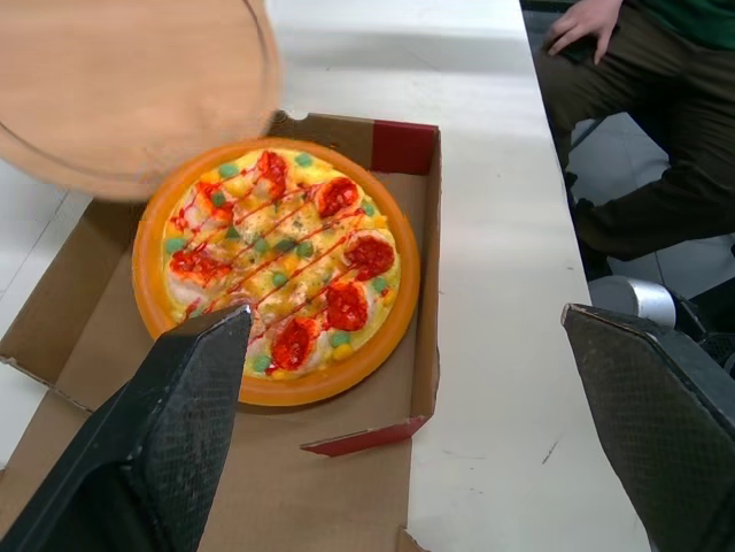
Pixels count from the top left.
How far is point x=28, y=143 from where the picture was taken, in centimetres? 24.5
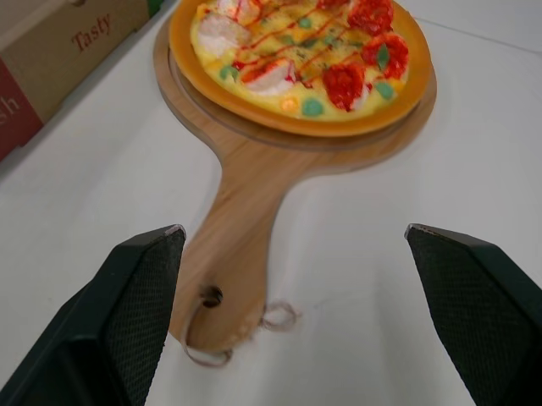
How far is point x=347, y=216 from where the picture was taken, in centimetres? 17.8
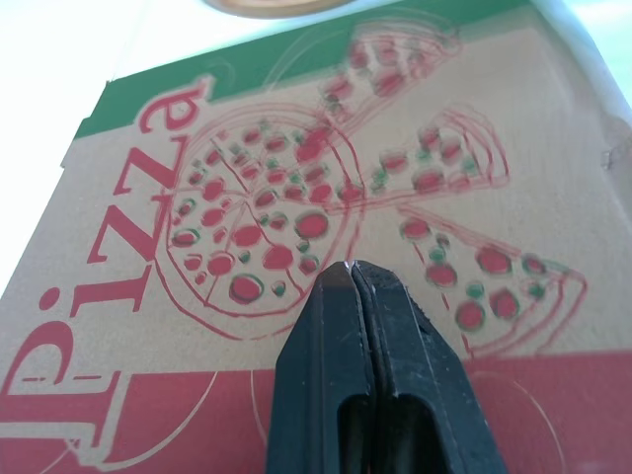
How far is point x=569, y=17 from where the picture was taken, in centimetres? 13.5
